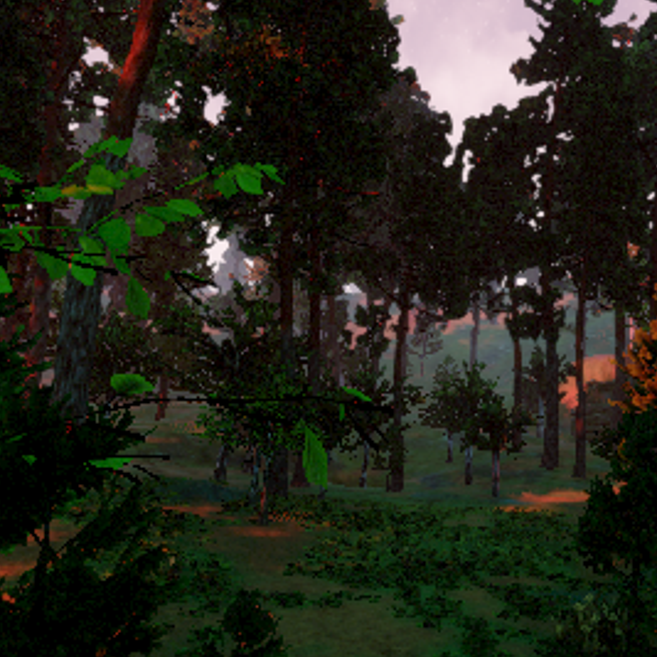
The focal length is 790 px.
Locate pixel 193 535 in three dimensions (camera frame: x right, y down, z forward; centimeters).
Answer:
(-407, 668, 2773)

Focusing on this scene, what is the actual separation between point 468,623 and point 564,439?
5136 centimetres

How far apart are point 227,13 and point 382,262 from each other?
17396mm

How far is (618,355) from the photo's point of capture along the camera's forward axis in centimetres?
5979

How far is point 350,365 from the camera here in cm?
7346

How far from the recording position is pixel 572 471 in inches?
1945

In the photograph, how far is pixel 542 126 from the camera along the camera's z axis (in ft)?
180

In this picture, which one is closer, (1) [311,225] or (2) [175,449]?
(1) [311,225]

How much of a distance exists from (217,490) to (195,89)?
1731 cm

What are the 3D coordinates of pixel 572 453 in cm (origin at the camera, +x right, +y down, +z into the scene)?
(1748, 897, 5431)

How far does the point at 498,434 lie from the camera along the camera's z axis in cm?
4235

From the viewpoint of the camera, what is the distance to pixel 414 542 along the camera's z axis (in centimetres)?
2958

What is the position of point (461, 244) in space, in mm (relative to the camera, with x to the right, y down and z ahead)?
(8810, -5463, 50321)

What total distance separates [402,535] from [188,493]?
8669 mm

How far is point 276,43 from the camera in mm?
32999

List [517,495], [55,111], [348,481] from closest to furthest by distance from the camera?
1. [517,495]
2. [55,111]
3. [348,481]

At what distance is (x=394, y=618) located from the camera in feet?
71.6

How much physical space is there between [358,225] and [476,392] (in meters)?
12.8

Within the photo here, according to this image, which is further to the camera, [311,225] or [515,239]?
[515,239]

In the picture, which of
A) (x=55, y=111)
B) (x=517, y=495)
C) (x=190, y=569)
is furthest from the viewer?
(x=55, y=111)

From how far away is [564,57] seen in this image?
53172 millimetres

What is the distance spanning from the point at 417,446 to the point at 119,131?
3608cm
